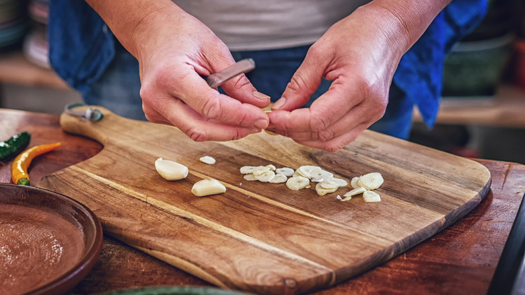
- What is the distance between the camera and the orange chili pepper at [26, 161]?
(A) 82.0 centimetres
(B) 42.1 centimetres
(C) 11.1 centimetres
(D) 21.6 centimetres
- (A) 82.0 centimetres
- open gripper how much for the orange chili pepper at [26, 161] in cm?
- 1.5 centimetres
